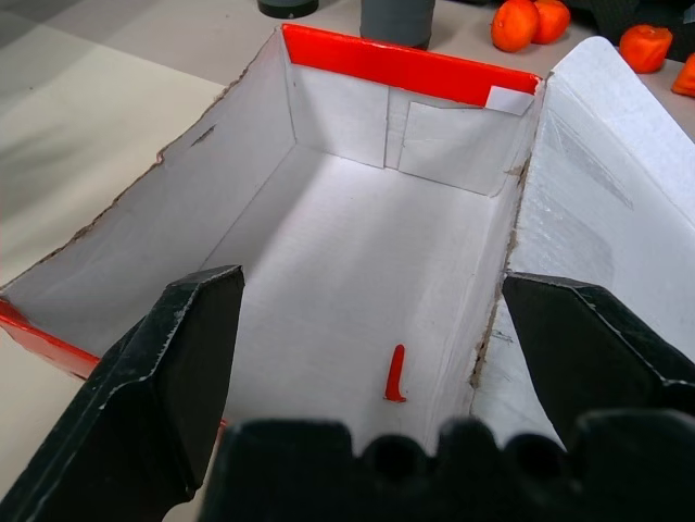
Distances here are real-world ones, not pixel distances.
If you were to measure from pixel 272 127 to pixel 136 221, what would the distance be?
115 mm

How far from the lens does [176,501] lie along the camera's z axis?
0.067 m

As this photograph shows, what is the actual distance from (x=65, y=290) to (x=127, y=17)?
15.46 inches

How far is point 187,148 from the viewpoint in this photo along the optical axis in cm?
21.8

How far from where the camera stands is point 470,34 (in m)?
0.423

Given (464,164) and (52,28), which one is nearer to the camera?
(464,164)

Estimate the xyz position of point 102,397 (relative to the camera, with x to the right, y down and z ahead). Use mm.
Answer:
(-31, 18, 55)

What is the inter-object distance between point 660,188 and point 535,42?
9.83 inches

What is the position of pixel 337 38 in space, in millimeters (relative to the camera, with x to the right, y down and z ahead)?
(-4, -122, 237)

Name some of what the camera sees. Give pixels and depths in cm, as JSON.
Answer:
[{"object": "small red scrap", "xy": [395, 375], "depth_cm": 20.7}]

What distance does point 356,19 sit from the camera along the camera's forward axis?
43.7 centimetres

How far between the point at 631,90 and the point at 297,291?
0.674 feet

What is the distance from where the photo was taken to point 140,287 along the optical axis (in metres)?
0.209

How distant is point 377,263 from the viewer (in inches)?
9.66

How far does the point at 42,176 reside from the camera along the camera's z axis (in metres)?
0.286

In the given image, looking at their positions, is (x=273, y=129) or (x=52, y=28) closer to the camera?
(x=273, y=129)

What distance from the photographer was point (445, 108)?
246 millimetres

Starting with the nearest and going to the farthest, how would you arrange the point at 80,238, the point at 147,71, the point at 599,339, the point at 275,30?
the point at 599,339 → the point at 80,238 → the point at 275,30 → the point at 147,71
